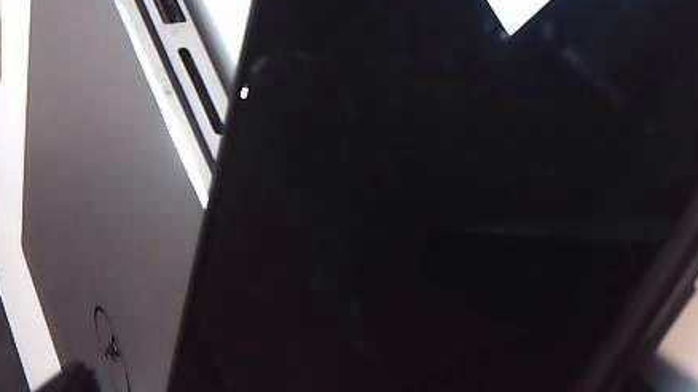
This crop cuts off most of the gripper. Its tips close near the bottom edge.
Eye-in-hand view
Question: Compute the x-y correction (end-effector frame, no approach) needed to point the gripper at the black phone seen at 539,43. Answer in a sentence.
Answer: Move the gripper 22 millimeters to the right and 45 millimeters up.

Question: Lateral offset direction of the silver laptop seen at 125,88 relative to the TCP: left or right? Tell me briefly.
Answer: The silver laptop seen at 125,88? left.

